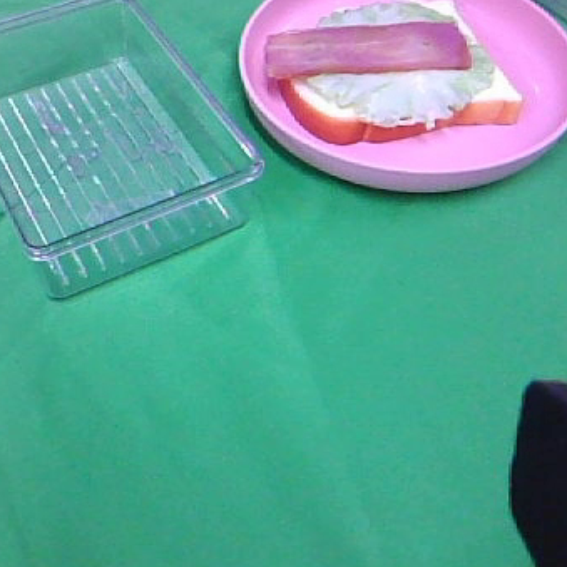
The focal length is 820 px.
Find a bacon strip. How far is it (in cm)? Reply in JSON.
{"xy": [408, 45], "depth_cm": 51.8}
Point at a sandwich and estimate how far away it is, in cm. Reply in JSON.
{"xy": [387, 71], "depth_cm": 51.0}
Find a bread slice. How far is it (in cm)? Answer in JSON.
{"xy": [335, 122], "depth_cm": 49.7}
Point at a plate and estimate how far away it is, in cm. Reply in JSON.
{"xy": [447, 159], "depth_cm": 49.3}
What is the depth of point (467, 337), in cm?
41.9
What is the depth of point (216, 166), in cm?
48.9
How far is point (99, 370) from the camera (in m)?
0.41
